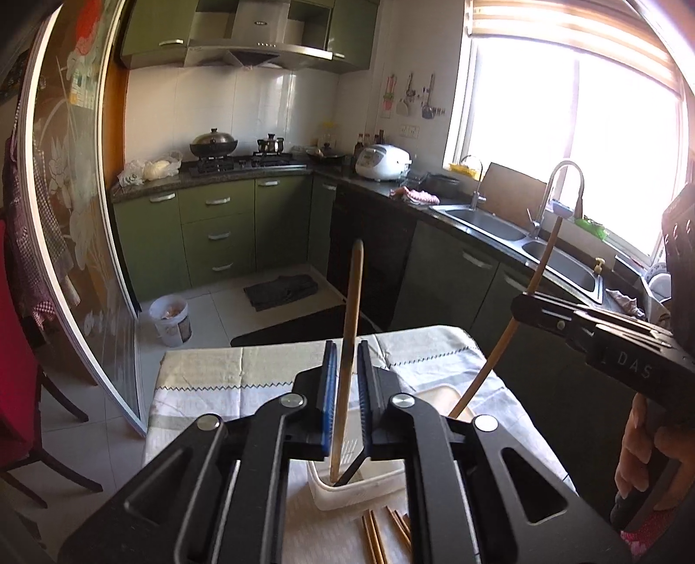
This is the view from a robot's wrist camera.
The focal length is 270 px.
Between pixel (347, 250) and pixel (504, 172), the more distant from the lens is pixel (347, 250).
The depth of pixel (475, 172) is 129 cm.
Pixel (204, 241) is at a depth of 144 cm.
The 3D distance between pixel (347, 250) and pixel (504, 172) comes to 100 cm.
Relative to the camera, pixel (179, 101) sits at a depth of 124 cm.
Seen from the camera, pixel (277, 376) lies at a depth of 39 cm.
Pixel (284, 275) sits 192 cm from the camera.
